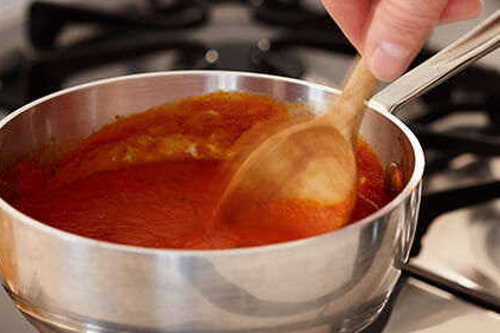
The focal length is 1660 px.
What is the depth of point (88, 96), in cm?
75.3
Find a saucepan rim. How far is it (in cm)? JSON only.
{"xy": [160, 250], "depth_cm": 62.0}
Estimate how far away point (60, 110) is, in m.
0.748
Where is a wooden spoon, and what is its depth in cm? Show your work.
Pixel: (299, 167)
Edges: (242, 223), (375, 79)
Apparent size = sqrt((375 - 242)^2 + (223 - 79)^2) = 196 px
Actual size ≈ 8.5 cm
Depth = focal length * actual size / apparent size = 1660 * 8.5 / 196 = 72.0 cm
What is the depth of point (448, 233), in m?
0.814
